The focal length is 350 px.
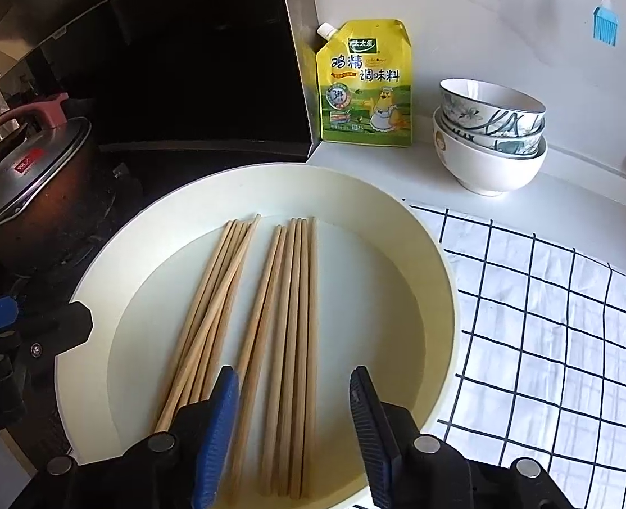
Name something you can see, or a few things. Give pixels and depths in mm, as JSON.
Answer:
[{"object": "checked cloth", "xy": [573, 365], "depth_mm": 226}, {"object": "plate", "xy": [427, 275], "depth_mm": 240}]

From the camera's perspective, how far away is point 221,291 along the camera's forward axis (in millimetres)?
279

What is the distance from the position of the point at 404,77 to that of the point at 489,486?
44.4 cm

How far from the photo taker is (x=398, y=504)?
5.9 cm

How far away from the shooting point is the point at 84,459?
14.6 centimetres

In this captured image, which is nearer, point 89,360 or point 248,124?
point 89,360

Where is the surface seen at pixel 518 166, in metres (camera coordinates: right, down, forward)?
(0.208, -0.095, 0.300)

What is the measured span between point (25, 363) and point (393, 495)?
0.127m

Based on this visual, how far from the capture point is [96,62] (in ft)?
1.492

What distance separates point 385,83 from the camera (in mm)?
405

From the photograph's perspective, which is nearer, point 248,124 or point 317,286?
point 317,286

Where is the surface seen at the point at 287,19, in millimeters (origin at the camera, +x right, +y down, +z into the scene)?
(-24, -271, 329)

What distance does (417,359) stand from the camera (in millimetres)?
231

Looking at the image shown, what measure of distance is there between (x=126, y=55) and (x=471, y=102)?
49.8 cm

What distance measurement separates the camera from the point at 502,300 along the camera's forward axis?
27.7cm

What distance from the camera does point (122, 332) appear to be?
274 mm

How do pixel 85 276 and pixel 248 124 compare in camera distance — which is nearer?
pixel 85 276

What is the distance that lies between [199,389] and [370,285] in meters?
0.155
